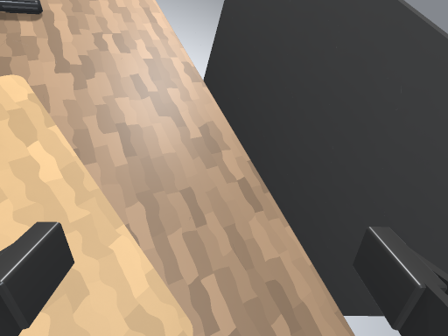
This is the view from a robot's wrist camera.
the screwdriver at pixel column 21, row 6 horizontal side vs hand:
Left
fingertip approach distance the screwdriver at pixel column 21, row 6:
0.313 meters
